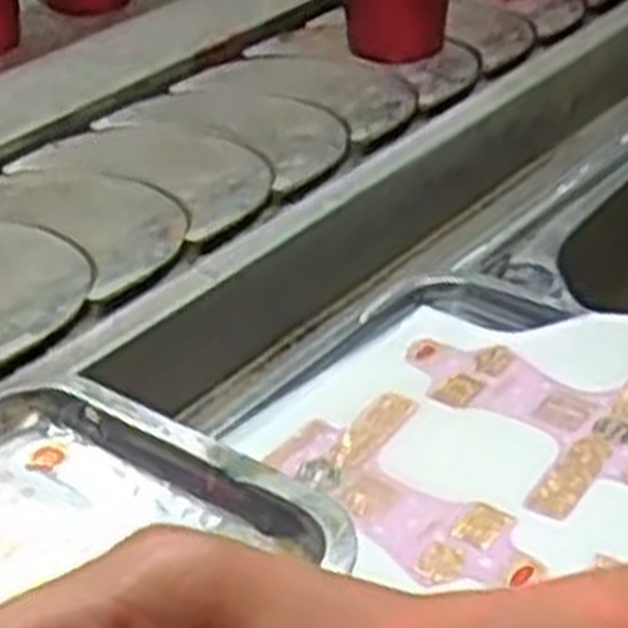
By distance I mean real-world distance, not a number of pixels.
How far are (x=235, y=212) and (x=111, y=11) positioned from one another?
1.378ft

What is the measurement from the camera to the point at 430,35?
100.6cm

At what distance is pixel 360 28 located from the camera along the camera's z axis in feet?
3.352

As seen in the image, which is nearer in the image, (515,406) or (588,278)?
(515,406)

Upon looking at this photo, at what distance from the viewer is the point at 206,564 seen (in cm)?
22.2

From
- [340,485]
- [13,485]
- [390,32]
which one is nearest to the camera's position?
[13,485]

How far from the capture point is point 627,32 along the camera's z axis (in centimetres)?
103.4

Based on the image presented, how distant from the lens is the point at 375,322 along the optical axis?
2.250 ft

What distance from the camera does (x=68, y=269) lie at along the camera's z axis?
73.7 cm

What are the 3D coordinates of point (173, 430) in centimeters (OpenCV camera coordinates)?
(-5.8, 4.9, 53.1)

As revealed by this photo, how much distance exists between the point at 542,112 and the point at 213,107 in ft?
1.100

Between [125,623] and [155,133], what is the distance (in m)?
0.703

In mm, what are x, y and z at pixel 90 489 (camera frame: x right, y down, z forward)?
(-92, 73, 526)

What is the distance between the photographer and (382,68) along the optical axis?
97.9cm

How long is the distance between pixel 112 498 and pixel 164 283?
21.4cm

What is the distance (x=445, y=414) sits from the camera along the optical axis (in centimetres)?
63.1

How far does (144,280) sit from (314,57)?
1.160 ft

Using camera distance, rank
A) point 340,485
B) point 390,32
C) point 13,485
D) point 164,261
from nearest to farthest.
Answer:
point 13,485 < point 340,485 < point 164,261 < point 390,32

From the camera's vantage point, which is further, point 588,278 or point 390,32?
point 588,278

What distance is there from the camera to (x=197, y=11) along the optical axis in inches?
41.91

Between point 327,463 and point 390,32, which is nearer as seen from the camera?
point 327,463

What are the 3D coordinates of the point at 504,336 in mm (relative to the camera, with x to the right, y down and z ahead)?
(102, 12, 686)

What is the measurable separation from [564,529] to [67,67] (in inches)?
22.43
